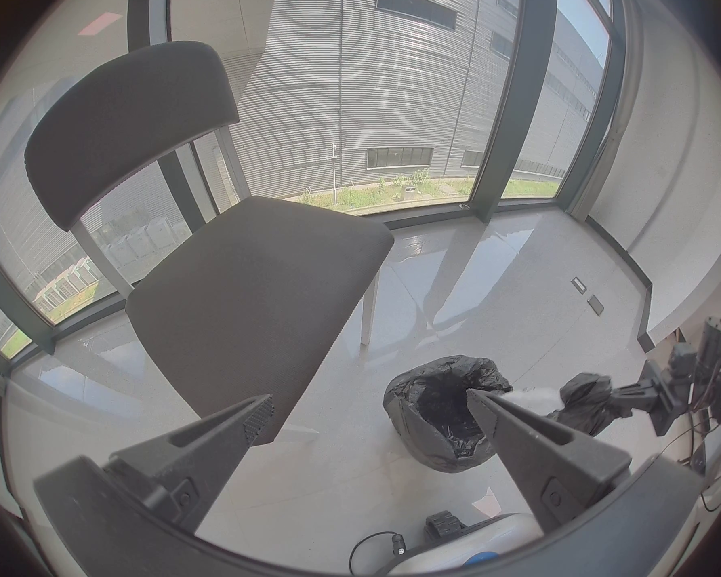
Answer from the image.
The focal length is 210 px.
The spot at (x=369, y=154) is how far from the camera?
80.1cm

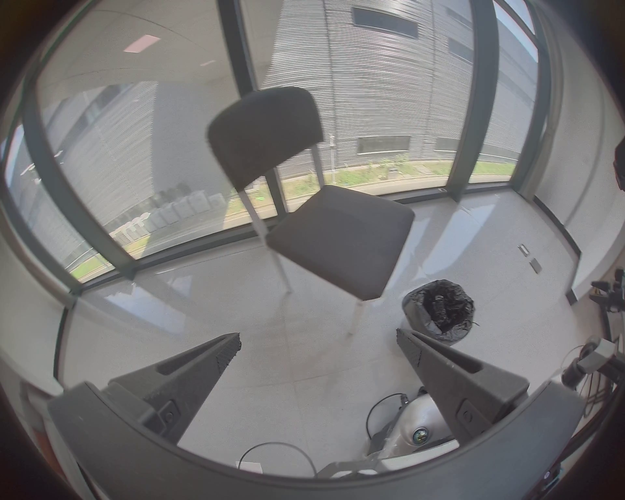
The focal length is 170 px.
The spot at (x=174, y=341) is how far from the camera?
69.3cm

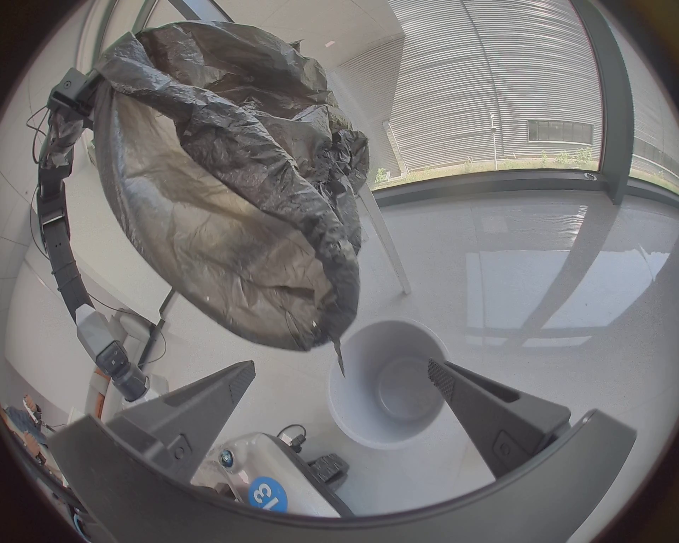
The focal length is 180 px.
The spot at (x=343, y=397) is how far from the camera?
31.4cm

